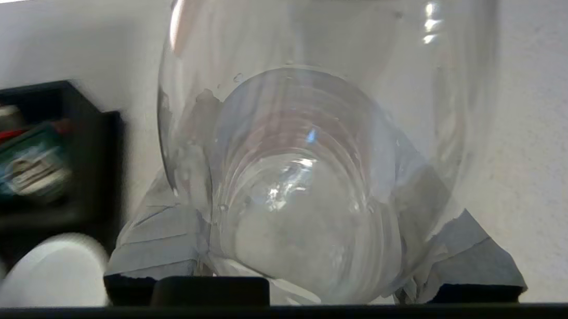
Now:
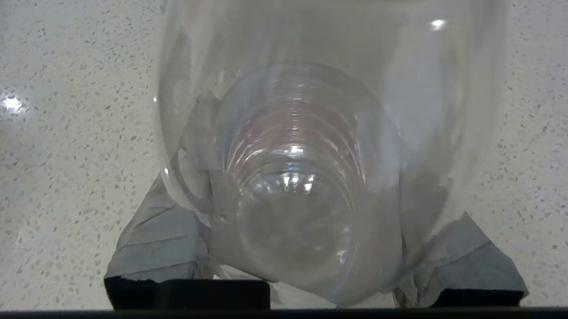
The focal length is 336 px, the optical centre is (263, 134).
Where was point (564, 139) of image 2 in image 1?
[486, 214]
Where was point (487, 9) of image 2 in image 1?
[449, 133]
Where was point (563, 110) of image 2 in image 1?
[488, 197]
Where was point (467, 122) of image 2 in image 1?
[430, 199]
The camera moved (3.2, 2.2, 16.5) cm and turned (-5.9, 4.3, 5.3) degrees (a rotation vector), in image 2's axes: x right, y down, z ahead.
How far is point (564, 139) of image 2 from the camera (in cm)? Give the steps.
Same point in image 1: (486, 214)
Lens distortion: small
With the camera's turn undone = (486, 214) rotated by (5.9, -4.3, -5.3) degrees = (453, 157)
Disparity in x = 453 - 564 = -111 px
Pixels from centre = 453 - 263 = 190 px
Depth = (focal length · move right - pixels from centre · move ahead) / disparity = (336 · 3.2 - 190 · 16.5) / (-111) = (1075.2 - 3135) / (-111) = -2059.8 / (-111) = 18.6 cm
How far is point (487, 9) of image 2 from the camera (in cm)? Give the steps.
Same point in image 1: (449, 133)
Lens distortion: small
With the camera's turn undone = (449, 133) rotated by (5.9, -4.3, -5.3) degrees = (416, 83)
Disparity in y = 83 - 9 = 74 px
Pixels from centre = 83 - 134 = -51 px
Depth = (focal length · move down - pixels from centre · move ahead) / disparity = (336 · 2.2 - (-51) · 16.5) / 74 = (739.2 - (-841.5)) / 74 = 1580.7 / 74 = 21.4 cm
